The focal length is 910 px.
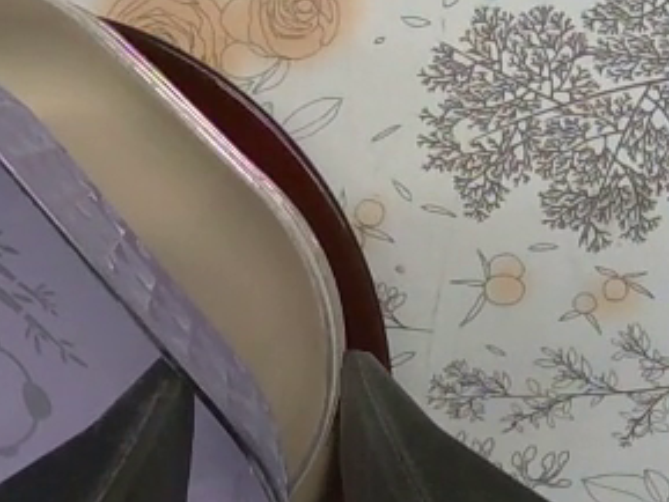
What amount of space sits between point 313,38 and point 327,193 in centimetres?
6.9

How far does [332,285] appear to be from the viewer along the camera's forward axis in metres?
0.187

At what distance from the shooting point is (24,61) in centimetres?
19.4

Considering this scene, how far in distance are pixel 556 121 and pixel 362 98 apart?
54 millimetres

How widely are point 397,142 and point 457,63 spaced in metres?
0.027

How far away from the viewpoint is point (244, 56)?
0.263 metres

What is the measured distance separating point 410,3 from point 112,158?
0.348 ft

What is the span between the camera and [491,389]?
26.7 cm

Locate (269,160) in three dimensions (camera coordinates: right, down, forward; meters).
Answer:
(-0.014, -0.020, 0.199)

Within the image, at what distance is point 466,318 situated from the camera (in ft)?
0.870

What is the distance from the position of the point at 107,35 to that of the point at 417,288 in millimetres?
120

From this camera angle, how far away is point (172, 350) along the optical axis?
0.136 m

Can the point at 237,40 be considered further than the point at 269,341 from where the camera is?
Yes

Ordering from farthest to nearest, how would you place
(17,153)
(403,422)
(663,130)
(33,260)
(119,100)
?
(663,130) > (119,100) > (33,260) > (17,153) > (403,422)

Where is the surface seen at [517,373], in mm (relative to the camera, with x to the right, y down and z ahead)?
(52, 35, 266)

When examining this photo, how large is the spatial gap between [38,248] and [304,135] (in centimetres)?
11.2

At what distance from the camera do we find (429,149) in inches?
10.26

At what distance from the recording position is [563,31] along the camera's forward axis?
0.828 feet

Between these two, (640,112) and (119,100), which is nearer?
(119,100)

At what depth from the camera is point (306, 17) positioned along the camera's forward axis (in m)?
0.260

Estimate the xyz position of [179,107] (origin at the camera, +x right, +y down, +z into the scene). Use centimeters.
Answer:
(-3.2, -3.0, 18.8)

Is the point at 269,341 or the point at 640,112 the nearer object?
the point at 269,341

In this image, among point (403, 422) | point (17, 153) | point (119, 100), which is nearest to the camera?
point (403, 422)
